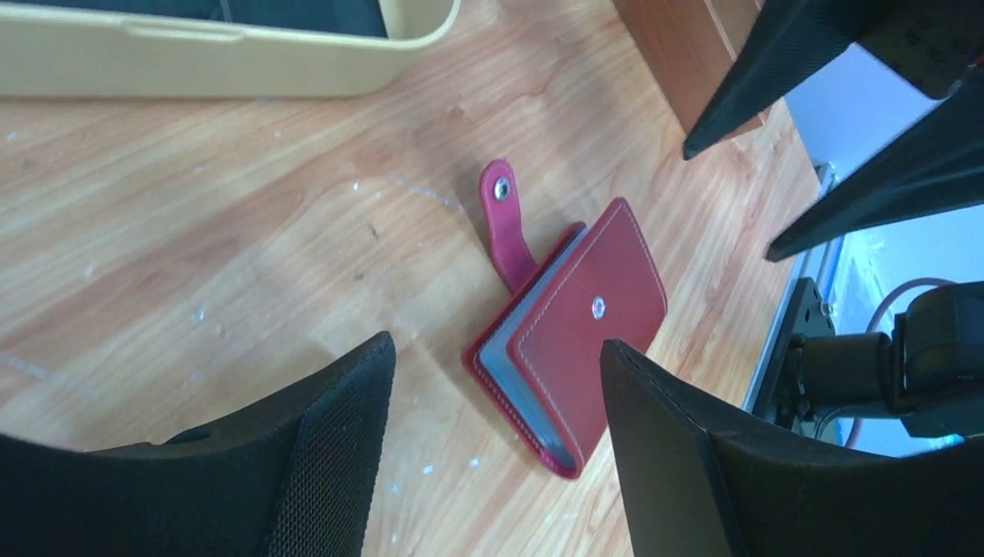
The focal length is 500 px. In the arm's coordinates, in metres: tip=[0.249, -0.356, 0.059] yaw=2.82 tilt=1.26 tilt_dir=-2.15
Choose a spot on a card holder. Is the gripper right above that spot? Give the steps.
Card holder: pixel (588, 296)
Spot straight below the gripper: (414, 362)
Error right in the picture ≈ 0.062 m
Error up in the picture ≈ 0.031 m
Picture right, in the arm's axes = (cos(yaw), sin(yaw)) = (cos(2.82), sin(2.82)) = (-0.949, 0.316)
Picture up, in the arm's axes = (-sin(yaw), cos(yaw)) = (-0.316, -0.949)
Move = error right * picture right + error up * picture up = 0.062 * (-0.949, 0.316) + 0.031 * (-0.316, -0.949) = (-0.069, -0.010) m
New position = tip + move = (0.249, -0.356) + (-0.069, -0.010) = (0.180, -0.366) m
Distance to move = sqrt((-0.069)^2 + (-0.010)^2) = 0.070 m
Lined up (within 0.02 m)? 0.070 >= 0.02, so no
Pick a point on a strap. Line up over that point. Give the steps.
Strap: pixel (511, 254)
Spot straight below the gripper: (414, 362)
Error right in the picture ≈ 0.040 m
Error up in the picture ≈ 0.050 m
Picture right, in the arm's axes = (cos(yaw), sin(yaw)) = (cos(2.82), sin(2.82)) = (-0.949, 0.316)
Picture up, in the arm's axes = (-sin(yaw), cos(yaw)) = (-0.316, -0.949)
Move = error right * picture right + error up * picture up = 0.040 * (-0.949, 0.316) + 0.050 * (-0.316, -0.949) = (-0.054, -0.035) m
New position = tip + move = (0.249, -0.356) + (-0.054, -0.035) = (0.195, -0.391) m
Distance to move = sqrt((-0.054)^2 + (-0.035)^2) = 0.064 m
Already lined up (within 0.02 m)? 0.064 >= 0.02, so no
